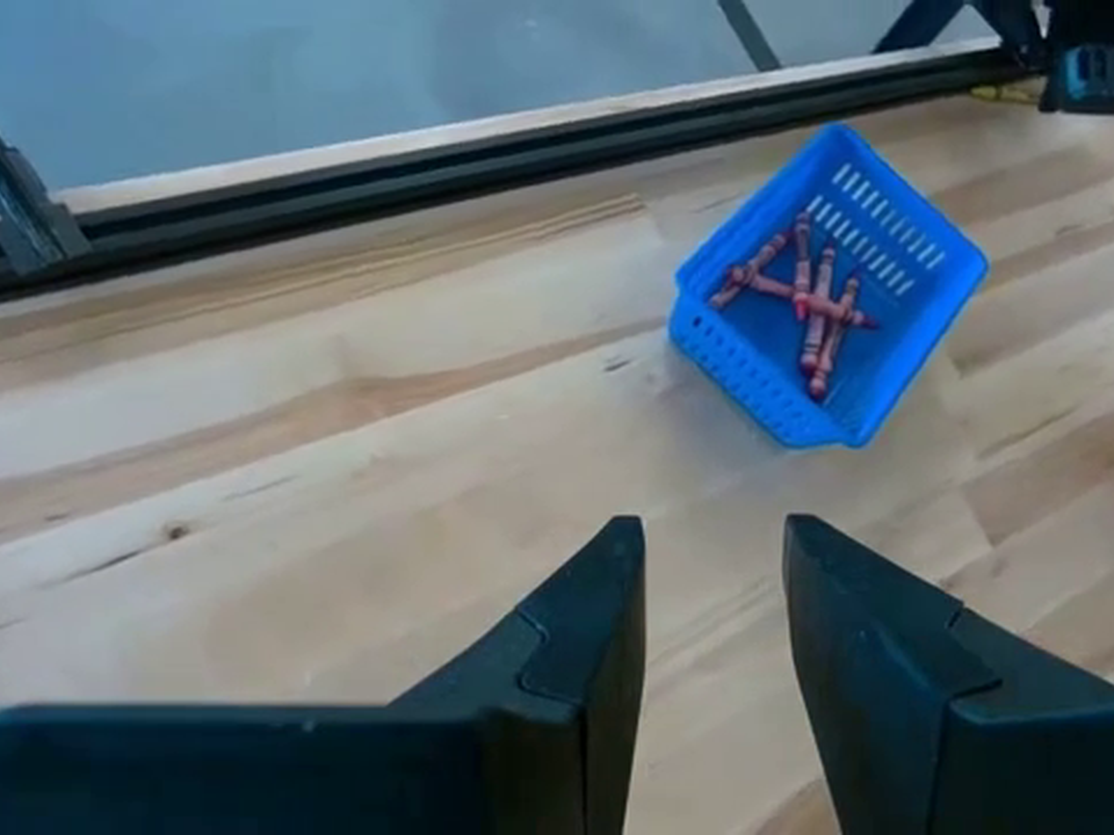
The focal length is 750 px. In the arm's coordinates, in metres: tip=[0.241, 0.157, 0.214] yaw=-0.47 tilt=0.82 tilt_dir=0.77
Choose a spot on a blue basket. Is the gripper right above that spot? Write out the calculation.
Blue basket: pixel (922, 265)
Where the gripper would land: (502, 682)
Error right in the picture ≈ 0.211 m
Error up in the picture ≈ 0.222 m
Picture right, in the arm's axes = (cos(yaw), sin(yaw)) = (cos(-0.47), sin(-0.47)) = (0.892, -0.453)
Picture up, in the arm's axes = (-sin(yaw), cos(yaw)) = (0.453, 0.892)
Move = error right × picture right + error up × picture up = 0.211 × (0.892, -0.453) + 0.222 × (0.453, 0.892) = (0.289, 0.102) m
Target = tip + move = (0.241, 0.157) + (0.289, 0.102) = (0.530, 0.259) m
Distance to move = √(0.289² + 0.102²) = 0.306 m
Lined up (within 0.02 m)? 0.306 ≥ 0.02, so no
